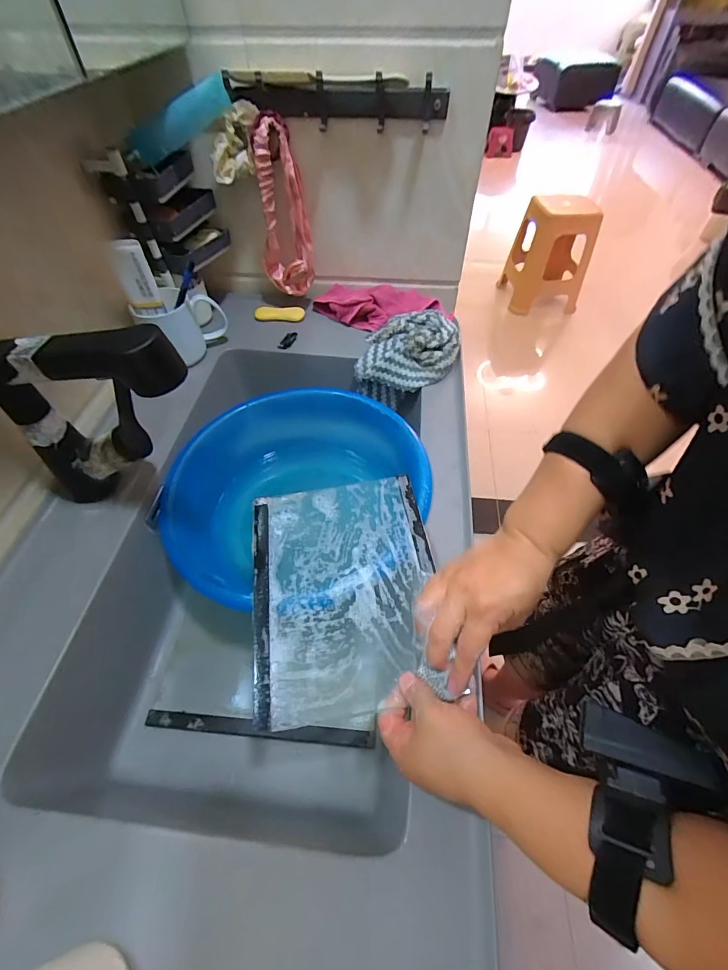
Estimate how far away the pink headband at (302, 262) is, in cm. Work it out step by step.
Edges: (272, 113), (292, 296)
True size ≈ 29.1 cm
Size in the image = √((292 − 272)² + (296 − 113)²) = 184 px
Focal length ≈ 410 px
Distance from the camera = focal length × true size ÷ size in the image = 410 × 29.1 ÷ 184 = 64.8 cm
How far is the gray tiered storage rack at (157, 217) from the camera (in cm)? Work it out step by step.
Edges: (103, 151), (176, 286)
True size ≈ 22.4 cm
Size in the image = √((176 − 103)² + (286 − 151)²) = 153 px
Distance from the camera = focal length × true size ÷ size in the image = 410 × 22.4 ÷ 153 = 60.0 cm
